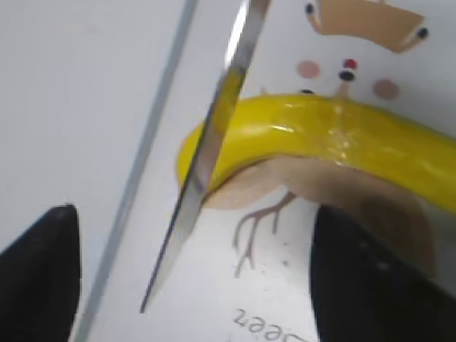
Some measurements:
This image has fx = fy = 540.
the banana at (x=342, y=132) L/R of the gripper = right
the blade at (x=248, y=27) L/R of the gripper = right
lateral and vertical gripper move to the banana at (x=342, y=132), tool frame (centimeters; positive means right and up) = [8.4, -4.6]
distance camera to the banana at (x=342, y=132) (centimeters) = 29.8
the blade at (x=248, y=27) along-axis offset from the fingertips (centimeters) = 23.7
